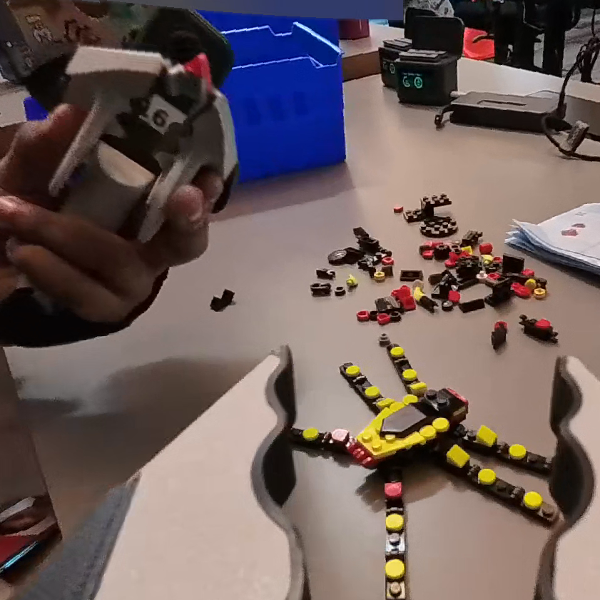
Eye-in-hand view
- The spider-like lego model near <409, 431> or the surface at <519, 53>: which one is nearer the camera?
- The spider-like lego model near <409, 431>.
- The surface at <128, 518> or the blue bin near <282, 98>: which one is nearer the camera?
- The surface at <128, 518>.
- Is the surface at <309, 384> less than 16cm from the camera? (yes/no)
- No.
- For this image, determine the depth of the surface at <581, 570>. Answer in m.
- 0.065m.
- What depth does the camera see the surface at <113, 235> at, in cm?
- 30.7cm.
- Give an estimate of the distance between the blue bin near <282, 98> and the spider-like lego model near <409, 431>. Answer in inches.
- 17.0in.
